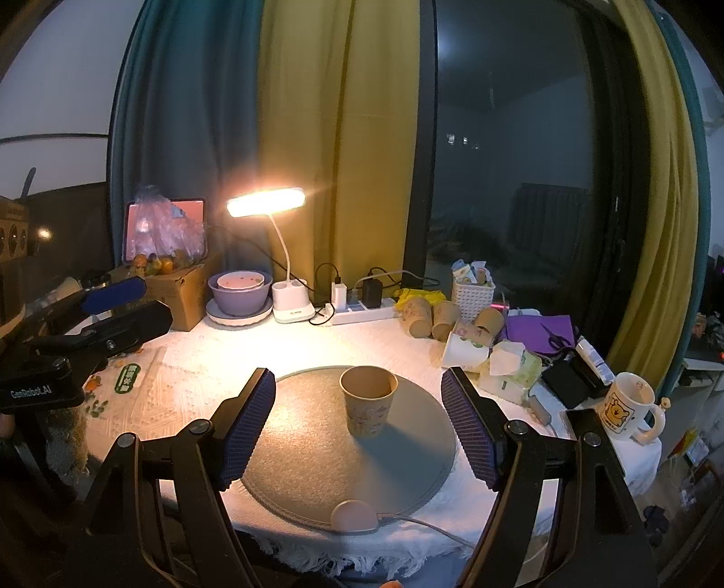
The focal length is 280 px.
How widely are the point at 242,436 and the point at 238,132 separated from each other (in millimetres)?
692

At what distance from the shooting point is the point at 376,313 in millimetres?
697

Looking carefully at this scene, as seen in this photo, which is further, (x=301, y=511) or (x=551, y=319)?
(x=551, y=319)

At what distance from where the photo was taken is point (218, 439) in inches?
2.70

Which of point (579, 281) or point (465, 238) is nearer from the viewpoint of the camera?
point (465, 238)

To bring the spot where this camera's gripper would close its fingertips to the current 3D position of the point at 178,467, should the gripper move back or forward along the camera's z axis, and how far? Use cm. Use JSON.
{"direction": "back", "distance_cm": 7.6}

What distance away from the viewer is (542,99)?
2.088ft

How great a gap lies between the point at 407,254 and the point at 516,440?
2.291 ft

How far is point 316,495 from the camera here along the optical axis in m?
0.258

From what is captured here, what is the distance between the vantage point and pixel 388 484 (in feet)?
0.909

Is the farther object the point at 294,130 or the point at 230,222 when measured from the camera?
the point at 230,222

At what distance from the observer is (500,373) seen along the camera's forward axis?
0.406m

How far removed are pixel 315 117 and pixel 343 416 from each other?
601 millimetres

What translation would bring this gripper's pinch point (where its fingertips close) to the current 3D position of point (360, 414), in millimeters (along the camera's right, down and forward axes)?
(2, 111, 195)

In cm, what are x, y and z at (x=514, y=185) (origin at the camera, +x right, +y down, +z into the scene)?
(50.1, -35.6, 74.2)

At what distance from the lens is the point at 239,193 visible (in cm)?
61.7

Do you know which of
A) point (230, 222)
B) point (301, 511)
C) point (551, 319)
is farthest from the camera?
point (230, 222)

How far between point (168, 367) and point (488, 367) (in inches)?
23.30

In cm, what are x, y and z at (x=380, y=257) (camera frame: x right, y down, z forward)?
(5.6, -10.0, 70.2)

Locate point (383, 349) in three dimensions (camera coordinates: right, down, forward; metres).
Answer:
(0.052, 0.111, 0.574)

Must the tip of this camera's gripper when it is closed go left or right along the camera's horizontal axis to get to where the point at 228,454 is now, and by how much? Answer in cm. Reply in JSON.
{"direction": "left", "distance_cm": 4.0}

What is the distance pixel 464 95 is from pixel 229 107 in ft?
2.129

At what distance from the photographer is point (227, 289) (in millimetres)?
596

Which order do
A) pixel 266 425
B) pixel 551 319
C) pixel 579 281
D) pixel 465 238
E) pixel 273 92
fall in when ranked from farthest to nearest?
pixel 579 281 → pixel 465 238 → pixel 551 319 → pixel 273 92 → pixel 266 425

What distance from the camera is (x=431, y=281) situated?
761 millimetres

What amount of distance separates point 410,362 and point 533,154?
0.800m

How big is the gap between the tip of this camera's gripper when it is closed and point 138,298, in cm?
19.0
